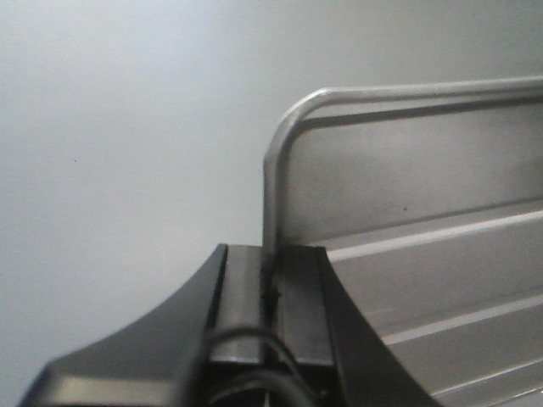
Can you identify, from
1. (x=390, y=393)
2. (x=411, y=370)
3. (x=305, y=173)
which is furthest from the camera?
(x=411, y=370)

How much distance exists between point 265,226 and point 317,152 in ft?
0.10

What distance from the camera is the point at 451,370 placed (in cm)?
19.2

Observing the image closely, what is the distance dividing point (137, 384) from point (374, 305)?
0.417ft

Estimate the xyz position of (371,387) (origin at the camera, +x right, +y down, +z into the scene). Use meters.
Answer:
(0.017, 0.031, 0.064)

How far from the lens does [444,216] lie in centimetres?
16.5

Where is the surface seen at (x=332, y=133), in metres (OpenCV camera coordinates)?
(0.022, -0.016, 0.131)

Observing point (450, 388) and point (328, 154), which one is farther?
point (450, 388)

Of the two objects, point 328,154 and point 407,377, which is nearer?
point 407,377

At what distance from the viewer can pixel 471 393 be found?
20.1cm

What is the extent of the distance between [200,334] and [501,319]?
0.552 feet

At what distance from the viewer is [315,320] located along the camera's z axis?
0.09 meters

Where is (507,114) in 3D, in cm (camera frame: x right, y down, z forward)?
(9.1, -2.6, 15.7)

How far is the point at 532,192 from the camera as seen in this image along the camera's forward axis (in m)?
0.17

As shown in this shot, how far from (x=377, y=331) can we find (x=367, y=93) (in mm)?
97

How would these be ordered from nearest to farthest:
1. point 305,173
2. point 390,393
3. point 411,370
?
point 390,393
point 305,173
point 411,370

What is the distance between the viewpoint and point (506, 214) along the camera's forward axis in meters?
0.17

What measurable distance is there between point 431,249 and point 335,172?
0.189 ft

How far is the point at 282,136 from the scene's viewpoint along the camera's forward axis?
0.12m

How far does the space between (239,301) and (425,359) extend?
126 mm

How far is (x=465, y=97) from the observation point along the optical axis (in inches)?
5.83

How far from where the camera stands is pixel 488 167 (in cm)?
16.2

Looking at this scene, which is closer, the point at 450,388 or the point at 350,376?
the point at 350,376
